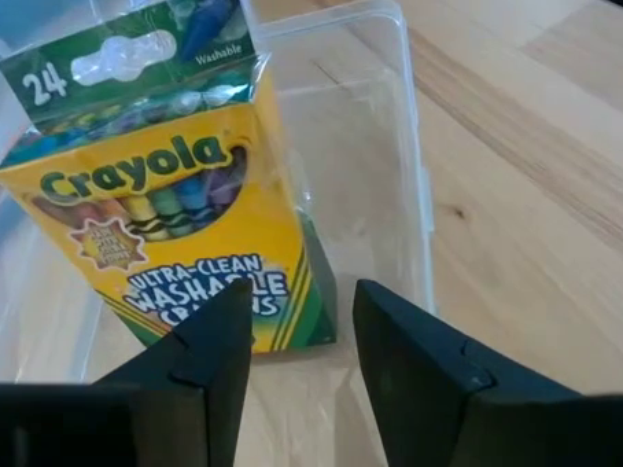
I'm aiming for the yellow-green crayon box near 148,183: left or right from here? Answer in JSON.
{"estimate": "left"}
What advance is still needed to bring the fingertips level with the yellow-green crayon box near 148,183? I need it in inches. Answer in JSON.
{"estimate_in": 0.6}
